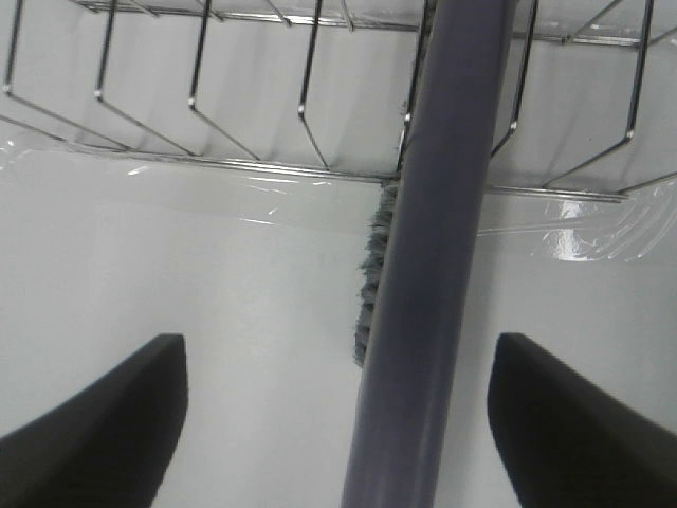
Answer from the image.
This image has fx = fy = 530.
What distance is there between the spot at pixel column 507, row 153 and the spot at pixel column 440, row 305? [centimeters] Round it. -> 13 cm.
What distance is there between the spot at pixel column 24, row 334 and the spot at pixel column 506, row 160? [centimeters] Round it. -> 29 cm.
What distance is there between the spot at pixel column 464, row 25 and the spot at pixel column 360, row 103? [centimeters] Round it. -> 9 cm.
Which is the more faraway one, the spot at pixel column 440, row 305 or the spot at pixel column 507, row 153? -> The spot at pixel column 507, row 153.
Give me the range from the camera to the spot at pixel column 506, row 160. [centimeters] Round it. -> 28 cm.
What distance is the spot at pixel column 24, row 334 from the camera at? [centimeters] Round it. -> 31 cm.
